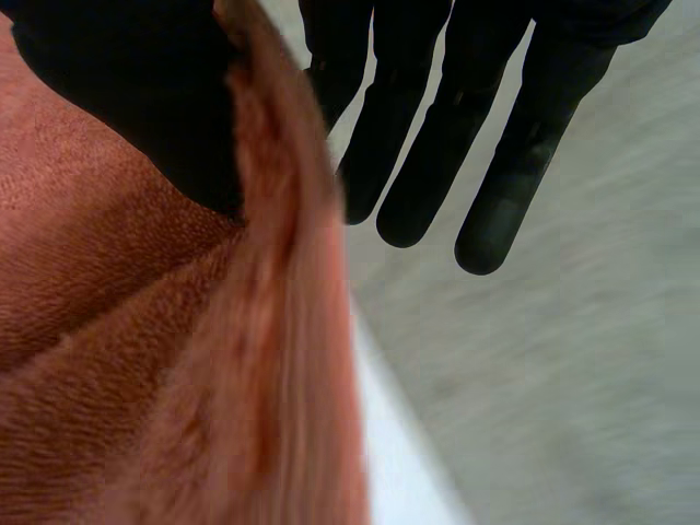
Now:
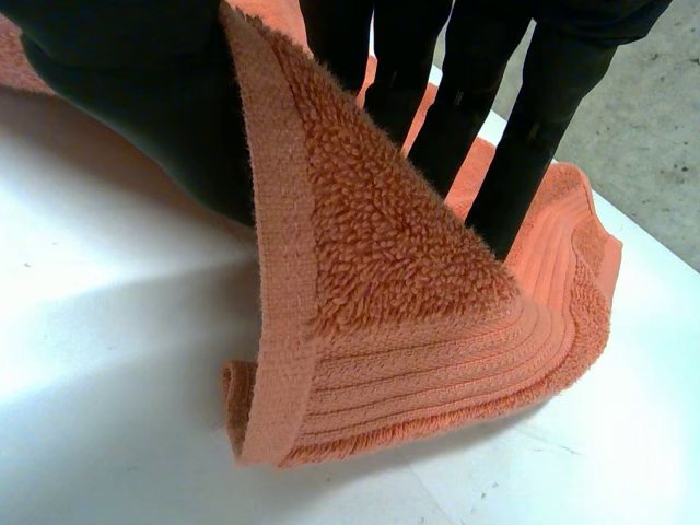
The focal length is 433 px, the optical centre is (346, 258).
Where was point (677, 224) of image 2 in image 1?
[440, 431]
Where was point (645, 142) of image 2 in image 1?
[433, 350]
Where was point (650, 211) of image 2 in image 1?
[423, 411]
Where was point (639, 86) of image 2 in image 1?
[438, 301]
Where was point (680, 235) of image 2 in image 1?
[440, 442]
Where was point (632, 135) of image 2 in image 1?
[425, 339]
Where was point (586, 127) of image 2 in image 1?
[394, 317]
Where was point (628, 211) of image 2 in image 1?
[407, 405]
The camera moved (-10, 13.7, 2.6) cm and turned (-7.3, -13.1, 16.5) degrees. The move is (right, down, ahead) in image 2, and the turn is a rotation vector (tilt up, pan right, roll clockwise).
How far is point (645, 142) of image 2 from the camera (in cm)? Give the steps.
Same point in image 1: (433, 350)
Lens distortion: small
Corrected for the turn = (433, 350) rotated by (7.3, 13.1, -16.5) degrees = (556, 254)
Parallax in y = 254 - 142 = 112 px
Pixels from centre = 254 - 258 = -4 px
Depth = (focal length * move down - pixels from centre * move ahead) / parallax = (433 * 13.7 - (-4) * 2.6) / 112 = (5932.1 - (-10.4)) / 112 = 5942.5 / 112 = 53.1 cm
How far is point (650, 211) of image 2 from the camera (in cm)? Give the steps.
Same point in image 1: (423, 411)
Lens distortion: small
Corrected for the turn = (423, 411) rotated by (7.3, 13.1, -16.5) degrees = (561, 318)
Parallax in y = 318 - 211 = 107 px
Pixels from centre = 318 - 258 = 60 px
Depth = (focal length * move down - pixels from centre * move ahead) / parallax = (433 * 13.7 - 60 * 2.6) / 107 = (5932.1 - 156) / 107 = 5776.1 / 107 = 54.0 cm
